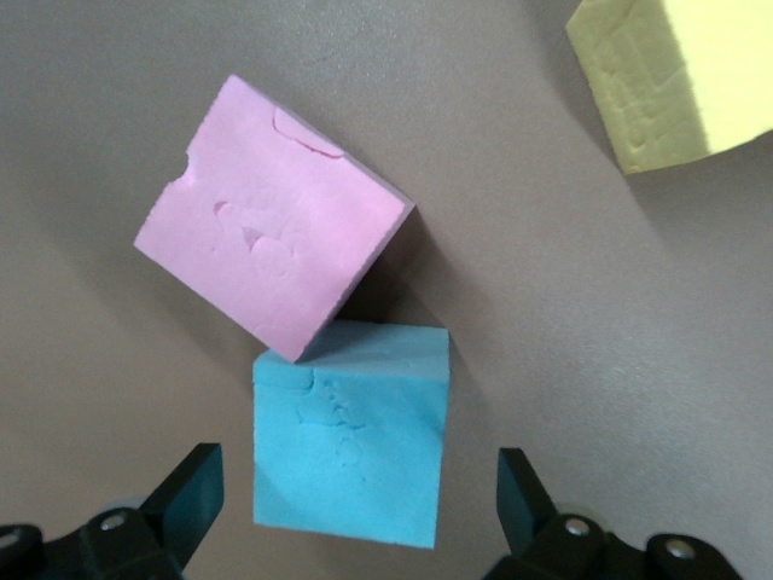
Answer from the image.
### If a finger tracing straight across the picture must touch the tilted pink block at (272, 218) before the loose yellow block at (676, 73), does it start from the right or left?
Left

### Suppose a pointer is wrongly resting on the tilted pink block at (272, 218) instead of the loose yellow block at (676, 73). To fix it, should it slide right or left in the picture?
Right

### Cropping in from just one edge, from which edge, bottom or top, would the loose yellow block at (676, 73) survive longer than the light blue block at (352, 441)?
Bottom

